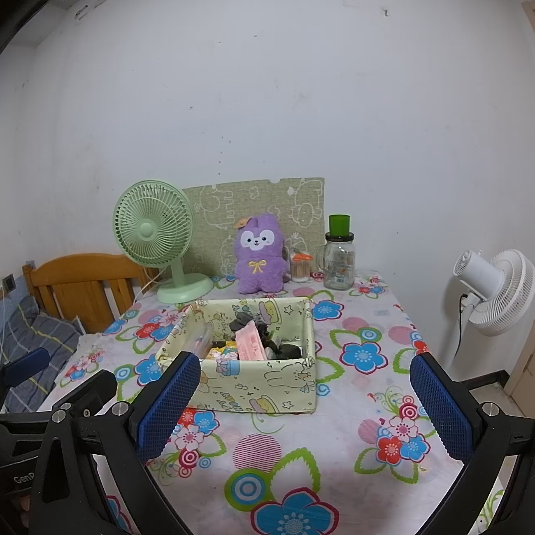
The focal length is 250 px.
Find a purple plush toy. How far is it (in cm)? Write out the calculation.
Pixel: (260, 259)
Endpoints: (235, 254), (281, 252)
Apparent size = sqrt((281 - 235)^2 + (254 - 252)^2) = 46 px
Physical size: about 12.3 cm
Depth = focal length * physical size / apparent size = 250 * 12.3 / 46 = 66.8 cm
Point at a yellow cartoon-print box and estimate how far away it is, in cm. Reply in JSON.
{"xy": [261, 391], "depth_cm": 27.9}
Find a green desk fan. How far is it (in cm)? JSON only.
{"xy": [158, 243], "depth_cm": 50.8}
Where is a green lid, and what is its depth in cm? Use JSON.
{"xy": [339, 225], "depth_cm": 59.3}
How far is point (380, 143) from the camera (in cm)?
63.3
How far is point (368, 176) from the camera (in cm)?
67.3
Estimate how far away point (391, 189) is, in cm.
68.7
